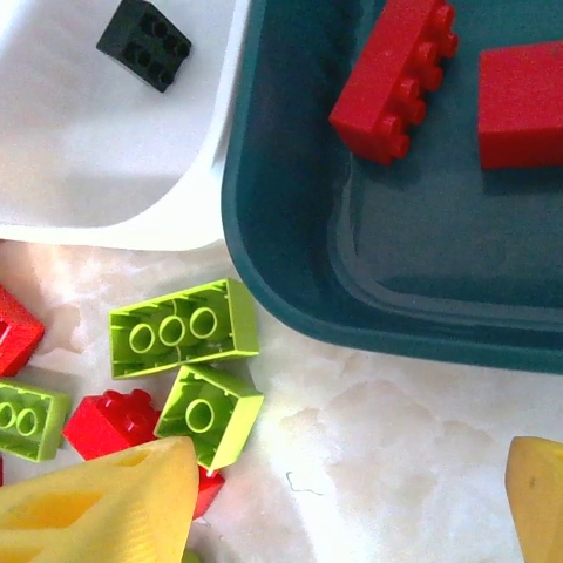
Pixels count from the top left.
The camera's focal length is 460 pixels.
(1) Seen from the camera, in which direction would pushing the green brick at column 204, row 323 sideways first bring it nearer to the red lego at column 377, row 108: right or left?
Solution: Right
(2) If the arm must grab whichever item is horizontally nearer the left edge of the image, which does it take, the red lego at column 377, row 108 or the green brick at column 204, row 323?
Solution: The green brick
